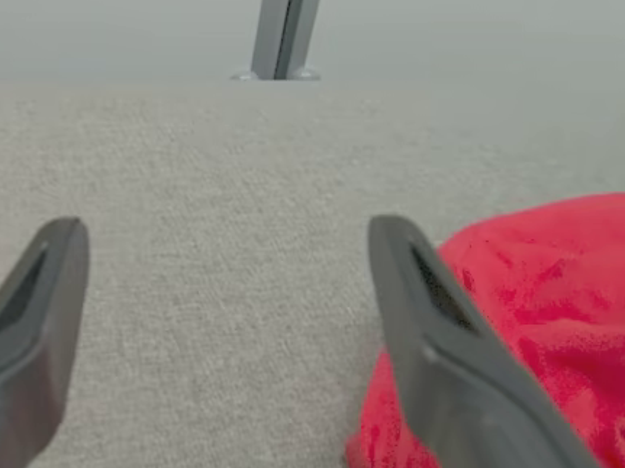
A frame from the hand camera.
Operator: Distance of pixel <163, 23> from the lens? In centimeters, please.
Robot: 65.7 centimeters
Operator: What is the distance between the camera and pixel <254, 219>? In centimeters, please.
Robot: 29.6 centimeters
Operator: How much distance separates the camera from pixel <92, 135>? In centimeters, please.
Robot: 33.0 centimeters
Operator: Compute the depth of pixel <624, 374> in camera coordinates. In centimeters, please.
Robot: 18.6 centimeters
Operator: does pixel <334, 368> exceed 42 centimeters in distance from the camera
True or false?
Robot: false
